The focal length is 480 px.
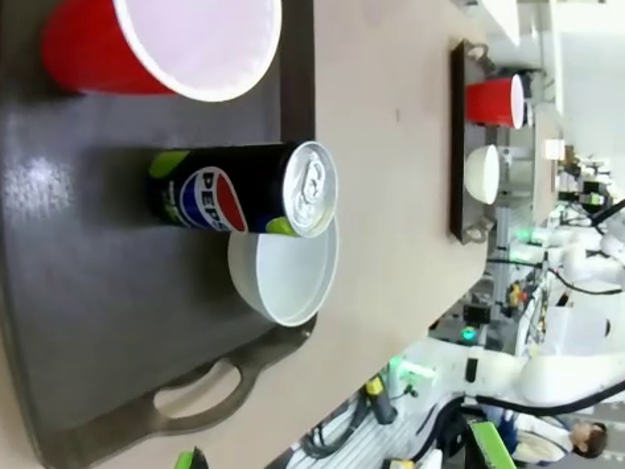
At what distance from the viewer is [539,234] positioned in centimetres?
307.3

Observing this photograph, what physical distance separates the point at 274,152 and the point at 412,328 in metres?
0.578

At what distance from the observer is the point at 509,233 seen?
9.622 feet

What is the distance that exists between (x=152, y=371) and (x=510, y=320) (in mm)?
2885

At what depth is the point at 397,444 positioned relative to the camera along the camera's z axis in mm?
1273

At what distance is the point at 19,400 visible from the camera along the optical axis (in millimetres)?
229

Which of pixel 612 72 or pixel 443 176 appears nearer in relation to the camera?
pixel 443 176

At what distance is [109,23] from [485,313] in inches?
122.04

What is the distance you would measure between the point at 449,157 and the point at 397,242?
10.91 inches

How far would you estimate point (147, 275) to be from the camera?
326 mm

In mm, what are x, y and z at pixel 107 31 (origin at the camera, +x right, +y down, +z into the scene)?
(-81, -82, 168)

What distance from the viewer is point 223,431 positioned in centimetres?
41.5

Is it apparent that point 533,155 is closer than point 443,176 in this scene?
No

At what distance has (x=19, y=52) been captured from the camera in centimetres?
21.9

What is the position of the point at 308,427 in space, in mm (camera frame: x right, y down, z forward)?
(-4, 224, 526)

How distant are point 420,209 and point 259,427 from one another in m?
0.454

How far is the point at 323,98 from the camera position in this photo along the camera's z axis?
500mm

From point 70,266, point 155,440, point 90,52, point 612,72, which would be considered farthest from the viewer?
point 612,72

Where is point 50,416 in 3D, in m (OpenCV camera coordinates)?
(-0.169, 0.115, 0.261)

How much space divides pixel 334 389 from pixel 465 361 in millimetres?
619

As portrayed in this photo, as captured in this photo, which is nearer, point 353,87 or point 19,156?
point 19,156

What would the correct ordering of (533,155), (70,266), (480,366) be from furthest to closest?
(533,155)
(480,366)
(70,266)

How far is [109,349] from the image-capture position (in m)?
0.301
